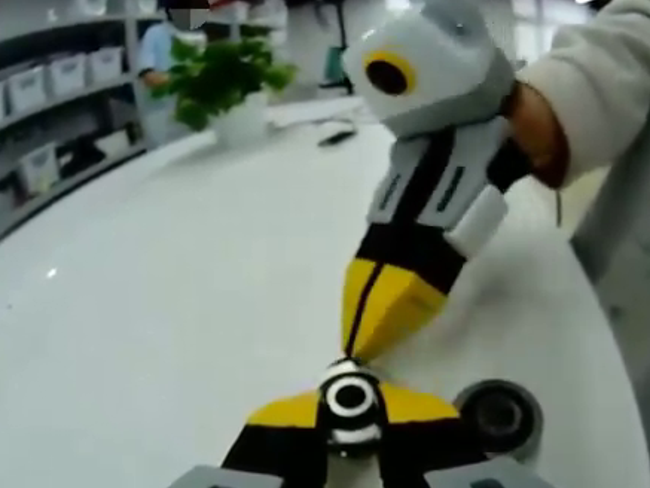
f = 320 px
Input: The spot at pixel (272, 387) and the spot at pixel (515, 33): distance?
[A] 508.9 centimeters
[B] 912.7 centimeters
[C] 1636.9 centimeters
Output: [A]
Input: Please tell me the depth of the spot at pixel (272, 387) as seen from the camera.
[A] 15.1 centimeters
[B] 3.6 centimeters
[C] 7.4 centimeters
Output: [A]
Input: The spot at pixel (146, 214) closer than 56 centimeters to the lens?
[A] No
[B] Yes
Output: [B]
